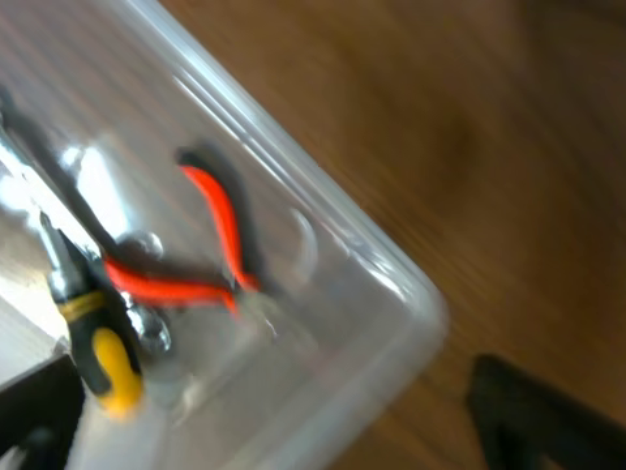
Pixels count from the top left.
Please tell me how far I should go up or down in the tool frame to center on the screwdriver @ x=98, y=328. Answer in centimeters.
down 7.0cm

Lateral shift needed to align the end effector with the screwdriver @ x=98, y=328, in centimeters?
left 9.5cm

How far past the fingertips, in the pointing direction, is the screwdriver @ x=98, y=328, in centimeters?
11.3cm

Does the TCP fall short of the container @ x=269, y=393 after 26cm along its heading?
no

